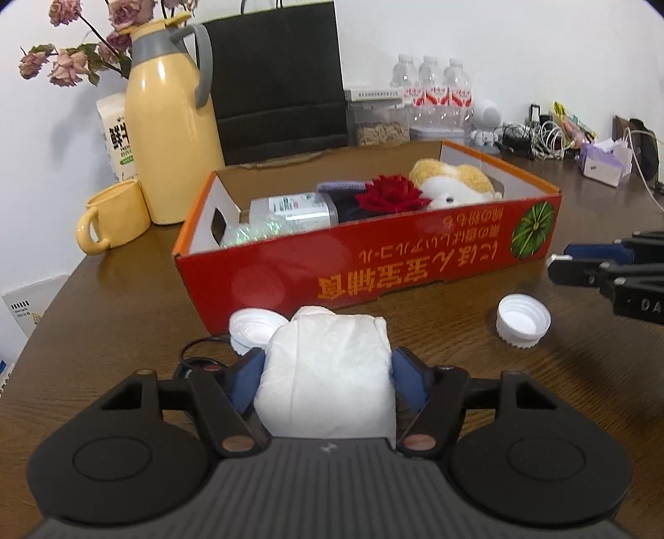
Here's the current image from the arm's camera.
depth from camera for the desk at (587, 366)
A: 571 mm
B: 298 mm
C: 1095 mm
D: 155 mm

D

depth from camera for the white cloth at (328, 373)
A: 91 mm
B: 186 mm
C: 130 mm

C

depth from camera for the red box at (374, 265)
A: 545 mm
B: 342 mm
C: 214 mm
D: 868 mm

C

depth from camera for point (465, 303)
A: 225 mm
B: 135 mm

A

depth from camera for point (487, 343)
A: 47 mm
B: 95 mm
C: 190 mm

C

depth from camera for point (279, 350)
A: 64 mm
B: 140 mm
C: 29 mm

B

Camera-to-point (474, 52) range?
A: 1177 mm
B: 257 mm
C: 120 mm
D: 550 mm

D

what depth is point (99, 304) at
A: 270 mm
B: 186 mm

A

